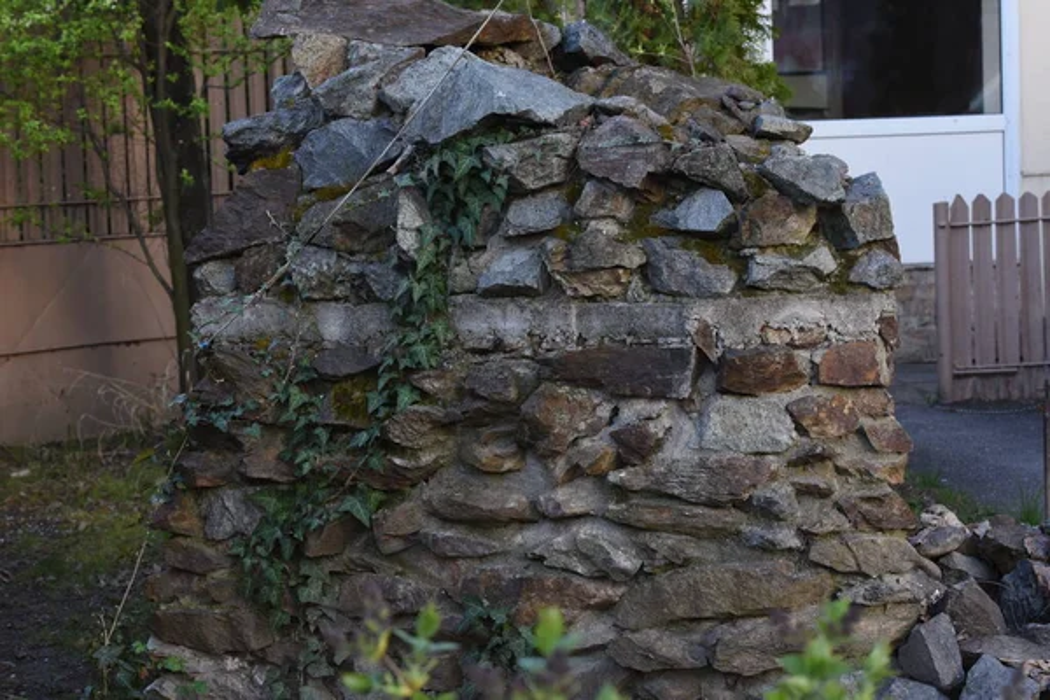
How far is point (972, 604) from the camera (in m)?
8.242
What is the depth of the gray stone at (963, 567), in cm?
900.8
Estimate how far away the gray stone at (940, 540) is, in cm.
881.2
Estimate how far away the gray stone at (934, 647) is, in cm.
777.0
